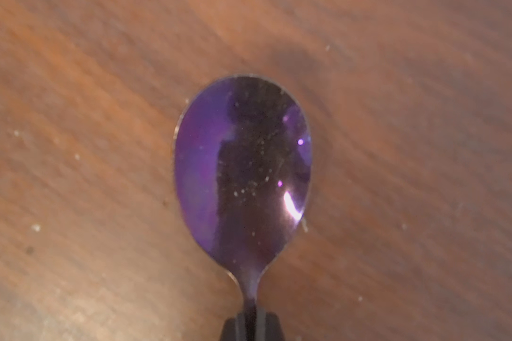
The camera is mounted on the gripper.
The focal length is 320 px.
Prompt: check: width of the dark purple spoon near (243, 137) < 80mm?
Response: Yes.

Prompt: Estimate how far from the lens the dark purple spoon near (243, 137) is. Report lengths in mm.
Response: 90

